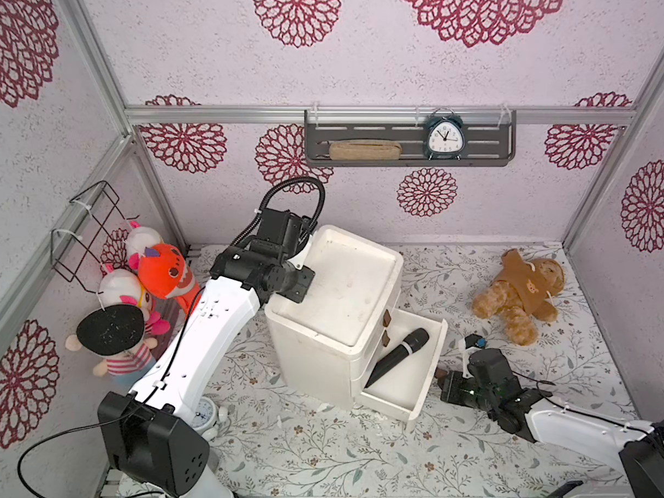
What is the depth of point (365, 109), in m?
0.943
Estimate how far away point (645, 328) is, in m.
0.968
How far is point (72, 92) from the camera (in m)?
0.792
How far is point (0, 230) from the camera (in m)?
0.637
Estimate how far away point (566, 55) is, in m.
0.868
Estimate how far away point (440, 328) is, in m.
0.966
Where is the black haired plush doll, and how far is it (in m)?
(114, 332), 0.780 m
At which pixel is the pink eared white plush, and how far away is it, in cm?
(139, 238), 96.7 cm
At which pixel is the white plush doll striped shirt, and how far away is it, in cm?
(116, 286), 87.0 cm
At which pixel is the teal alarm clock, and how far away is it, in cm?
(445, 136), 91.5 cm
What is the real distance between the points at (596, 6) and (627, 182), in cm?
42.0
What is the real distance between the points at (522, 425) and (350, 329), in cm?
33.0
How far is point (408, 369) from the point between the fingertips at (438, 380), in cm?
8.9
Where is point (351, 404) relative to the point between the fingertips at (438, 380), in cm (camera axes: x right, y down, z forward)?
-19.6, 5.2, -0.3
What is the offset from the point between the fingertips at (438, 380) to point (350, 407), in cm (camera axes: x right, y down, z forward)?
-19.8, 5.9, -0.3
